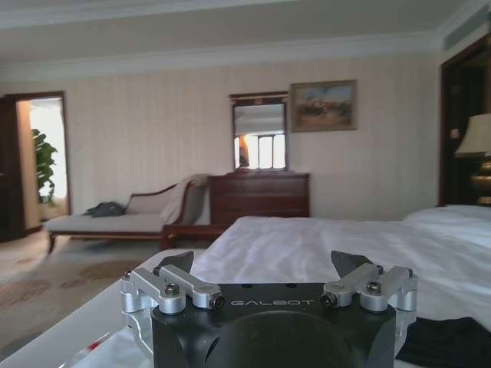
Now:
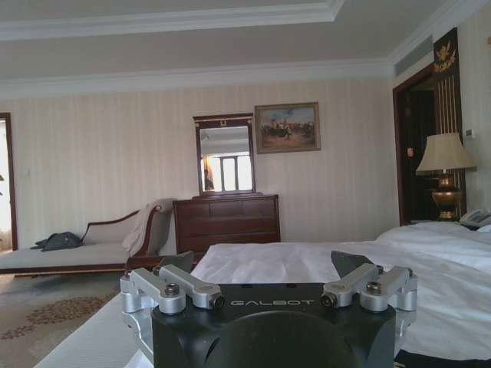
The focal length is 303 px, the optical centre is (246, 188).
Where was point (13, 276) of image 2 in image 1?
[69, 238]
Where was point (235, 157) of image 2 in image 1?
[273, 136]
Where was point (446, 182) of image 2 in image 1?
[487, 166]
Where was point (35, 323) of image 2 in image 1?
[86, 278]
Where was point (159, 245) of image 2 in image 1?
[194, 217]
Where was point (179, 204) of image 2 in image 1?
[213, 179]
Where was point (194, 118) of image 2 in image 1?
[230, 96]
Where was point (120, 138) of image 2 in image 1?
[160, 115]
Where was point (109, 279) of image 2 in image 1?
[147, 245]
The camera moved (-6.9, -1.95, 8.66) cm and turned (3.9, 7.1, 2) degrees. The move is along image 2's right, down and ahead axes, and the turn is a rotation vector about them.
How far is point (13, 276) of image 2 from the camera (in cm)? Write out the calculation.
Same point in image 1: (69, 238)
Lens distortion: small
Corrected for the turn = (69, 238) rotated by (-3.9, -7.1, -2) degrees = (14, 272)
Parallax in y = 272 - 276 = -4 px, too small to triangulate
Depth by eye: about 373.1 cm
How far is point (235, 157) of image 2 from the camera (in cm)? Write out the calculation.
Same point in image 1: (273, 136)
Lens distortion: small
Corrected for the turn = (273, 136) rotated by (-3.9, -7.1, -2) degrees = (234, 157)
Parallax in x = 234 - 235 = -1 px, too small to triangulate
Depth by eye: about 374.8 cm
